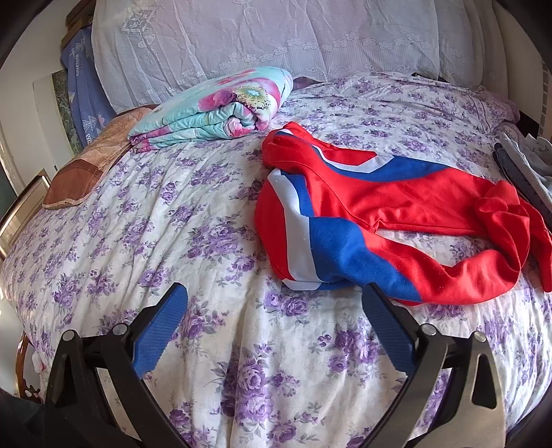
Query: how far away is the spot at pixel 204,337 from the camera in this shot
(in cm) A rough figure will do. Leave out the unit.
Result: 15
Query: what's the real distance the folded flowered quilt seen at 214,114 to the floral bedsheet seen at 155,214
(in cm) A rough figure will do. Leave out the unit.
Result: 29
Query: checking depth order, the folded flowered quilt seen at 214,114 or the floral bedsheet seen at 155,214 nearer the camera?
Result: floral bedsheet
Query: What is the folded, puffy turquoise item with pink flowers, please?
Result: A folded quilt or comforter.
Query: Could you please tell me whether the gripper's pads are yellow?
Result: No, the pads are blue.
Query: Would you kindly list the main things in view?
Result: Patterned bedsheet, striped garment or cloth, folded quilt, brown pillow, pale fabric backdrop, gripper fingers.
